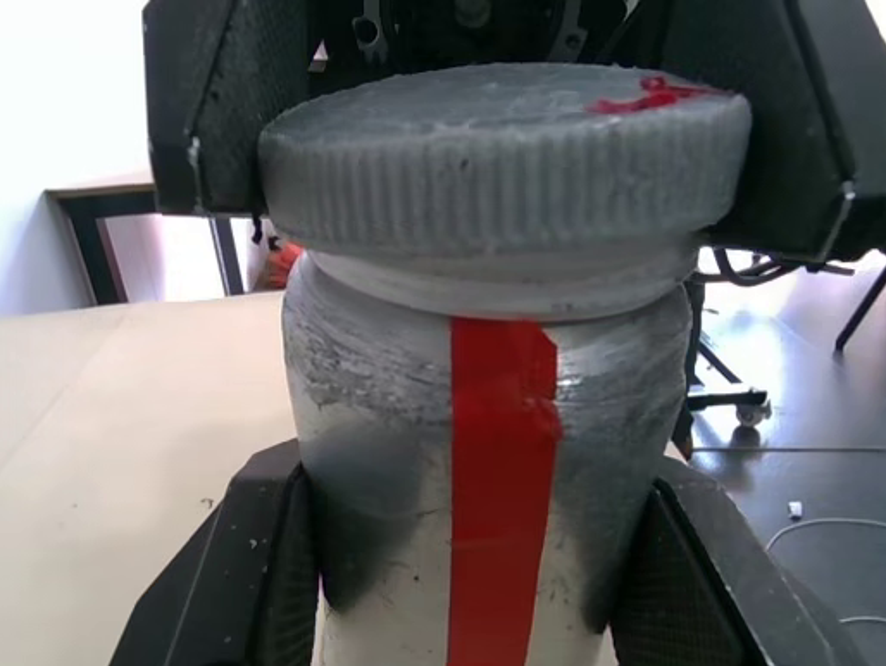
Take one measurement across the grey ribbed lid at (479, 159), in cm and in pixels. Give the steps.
Physical size ≈ 4.3 cm
Opposite edges: (263, 172), (744, 144)
Size in the image = √((744 − 263)² + (172 − 144)²) = 482 px
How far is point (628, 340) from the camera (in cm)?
6.3
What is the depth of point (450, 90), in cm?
6.4
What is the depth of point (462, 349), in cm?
6.0
